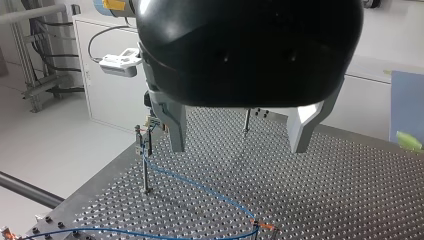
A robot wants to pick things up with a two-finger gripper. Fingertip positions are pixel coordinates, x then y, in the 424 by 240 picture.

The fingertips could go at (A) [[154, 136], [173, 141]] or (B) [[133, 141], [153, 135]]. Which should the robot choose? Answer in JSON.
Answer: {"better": "B", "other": "finger_hits_object"}

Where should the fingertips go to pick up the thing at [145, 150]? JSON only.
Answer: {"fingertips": [[133, 137], [153, 142]]}

